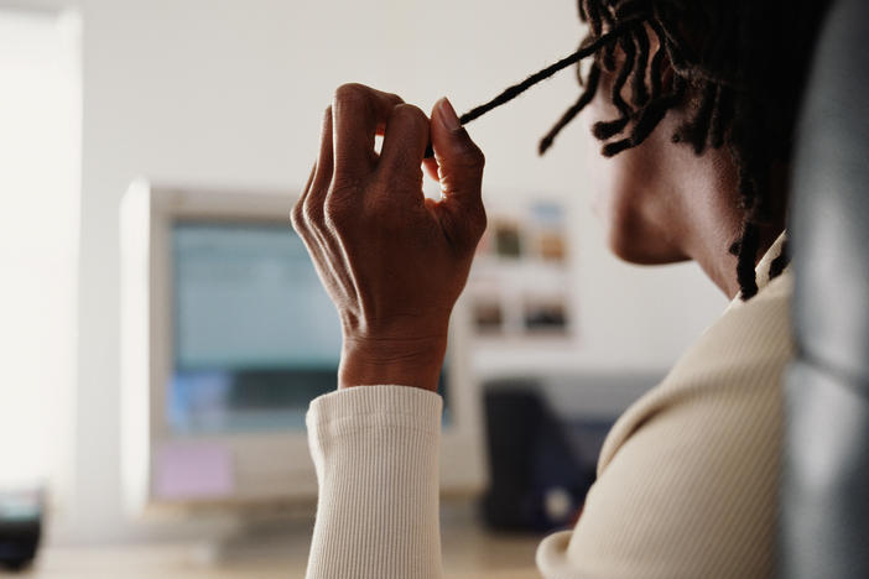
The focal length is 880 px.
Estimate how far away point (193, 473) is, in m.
1.143
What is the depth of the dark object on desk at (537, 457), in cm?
137.5
